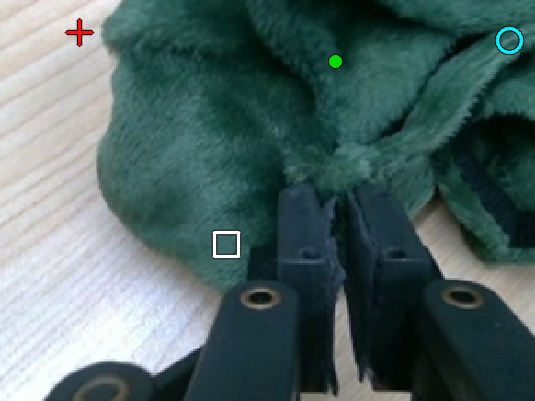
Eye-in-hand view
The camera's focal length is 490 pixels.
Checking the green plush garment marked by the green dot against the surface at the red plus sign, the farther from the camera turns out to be the surface at the red plus sign.
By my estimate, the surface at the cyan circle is 0.120 m from the camera.
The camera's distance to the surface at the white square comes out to 0.108 m.
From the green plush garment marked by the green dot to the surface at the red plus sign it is 0.100 m.
